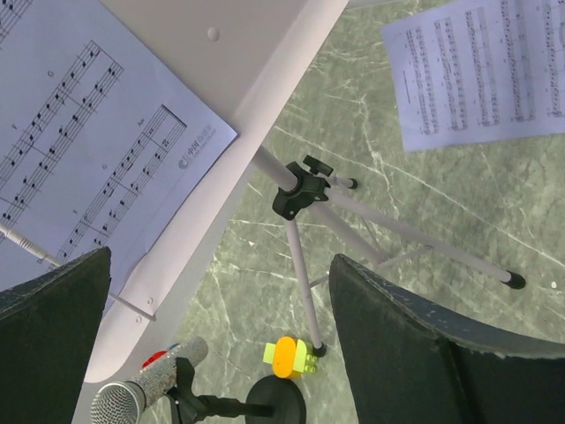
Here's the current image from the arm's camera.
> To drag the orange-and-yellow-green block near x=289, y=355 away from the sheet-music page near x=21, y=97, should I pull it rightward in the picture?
yes
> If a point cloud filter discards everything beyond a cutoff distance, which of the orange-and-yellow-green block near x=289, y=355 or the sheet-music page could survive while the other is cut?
the sheet-music page
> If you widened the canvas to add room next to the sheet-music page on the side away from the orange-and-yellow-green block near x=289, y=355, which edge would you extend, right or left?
left
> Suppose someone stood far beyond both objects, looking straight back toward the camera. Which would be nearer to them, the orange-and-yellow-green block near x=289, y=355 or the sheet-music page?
the orange-and-yellow-green block
